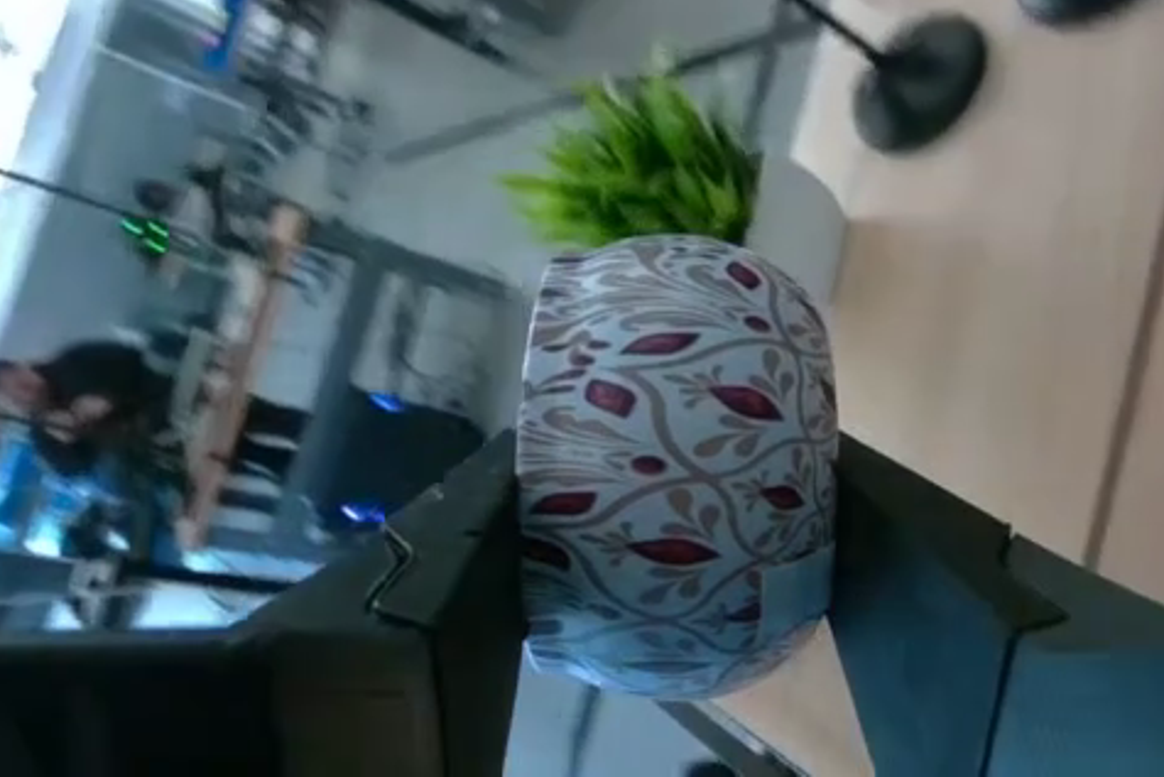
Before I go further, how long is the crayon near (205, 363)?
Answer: not in this picture
